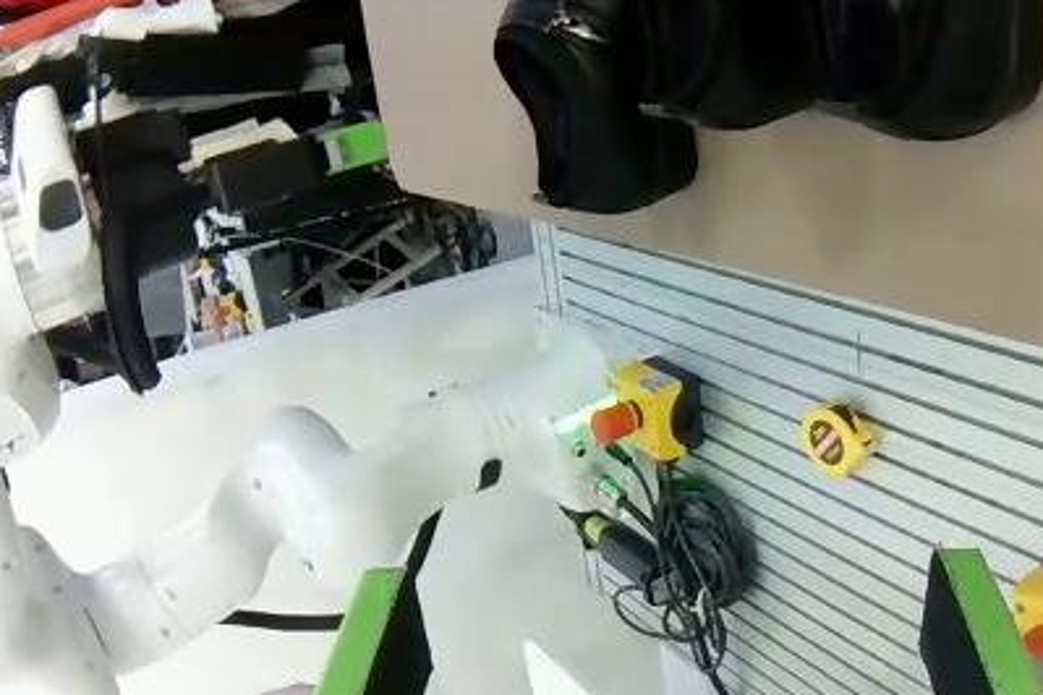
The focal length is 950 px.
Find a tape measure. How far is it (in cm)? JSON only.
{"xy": [843, 440], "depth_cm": 74.7}
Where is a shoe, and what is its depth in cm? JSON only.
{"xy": [568, 43], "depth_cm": 54.9}
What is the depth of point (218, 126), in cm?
176.1
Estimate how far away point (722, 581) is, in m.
0.95
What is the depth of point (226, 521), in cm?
84.6
